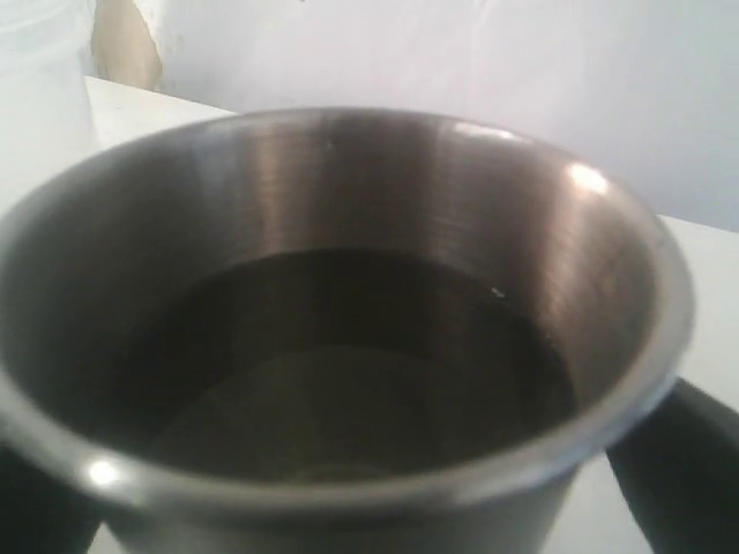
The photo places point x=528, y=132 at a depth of 418mm.
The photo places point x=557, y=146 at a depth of 412mm.
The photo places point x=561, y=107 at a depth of 398mm.
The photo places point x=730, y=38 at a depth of 329mm.
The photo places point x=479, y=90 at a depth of 423mm.
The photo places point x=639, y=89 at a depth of 368mm.
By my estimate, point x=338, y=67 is 476mm from the camera.
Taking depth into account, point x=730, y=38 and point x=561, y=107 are 103mm apart.
